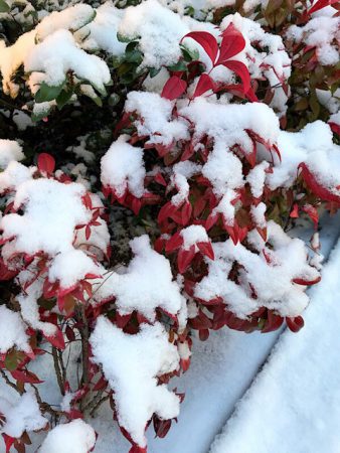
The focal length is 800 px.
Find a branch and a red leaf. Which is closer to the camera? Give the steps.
Branch: pixel (58, 370), depth ~ 128.3 cm
Red leaf: pixel (230, 43), depth ~ 114.9 cm
Comparison: 114.9 < 128.3
Answer: red leaf
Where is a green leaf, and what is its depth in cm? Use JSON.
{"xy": [48, 92], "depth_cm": 112.2}
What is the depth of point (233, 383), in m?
1.419
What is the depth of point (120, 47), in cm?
127.2
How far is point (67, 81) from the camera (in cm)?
116.9
